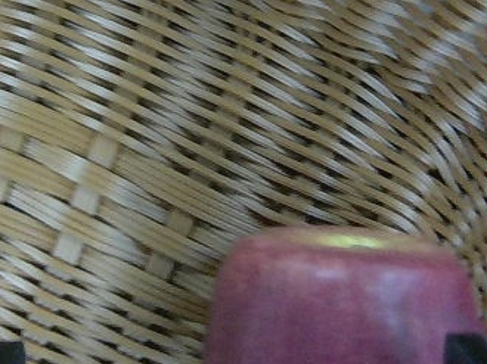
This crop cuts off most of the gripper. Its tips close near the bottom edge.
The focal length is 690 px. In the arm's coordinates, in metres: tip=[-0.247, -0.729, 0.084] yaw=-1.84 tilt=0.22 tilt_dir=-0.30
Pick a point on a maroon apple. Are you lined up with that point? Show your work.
Maroon apple: pixel (332, 319)
Going straight down, the gripper lands at: (224, 332)
Gap right in the picture: about 0.026 m
Gap up in the picture: about 0.004 m
Picture right, in the arm's axes = (cos(yaw), sin(yaw)) = (cos(-1.84), sin(-1.84)) = (-0.266, -0.964)
Picture up, in the arm's axes = (-sin(yaw), cos(yaw)) = (0.964, -0.266)
Move = gap right * picture right + gap up * picture up = 0.026 * (-0.266, -0.964) + 0.004 * (0.964, -0.266) = (-0.003, -0.026) m
New position = tip + move = (-0.247, -0.729) + (-0.003, -0.026) = (-0.250, -0.755) m
Distance to move = sqrt((-0.003)^2 + (-0.026)^2) = 0.026 m
Lined up (within 0.02 m)? 0.026 >= 0.02, so no
